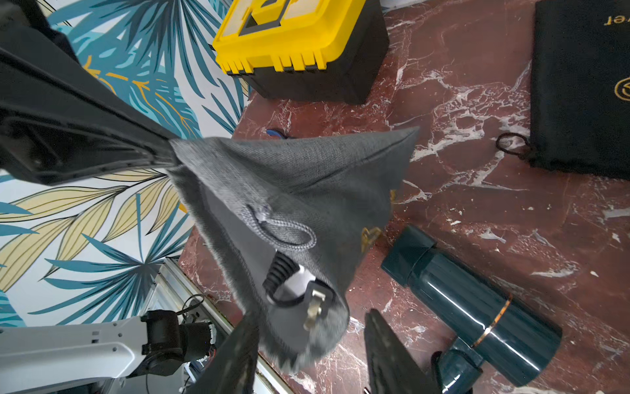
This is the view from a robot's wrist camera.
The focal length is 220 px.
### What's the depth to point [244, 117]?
approx. 67.6cm

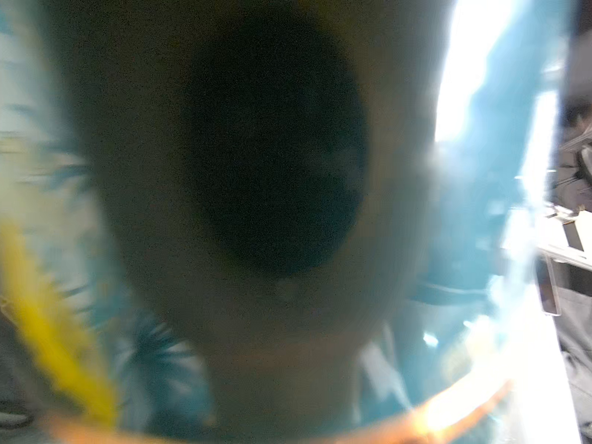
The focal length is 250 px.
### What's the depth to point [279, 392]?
approx. 10.4cm

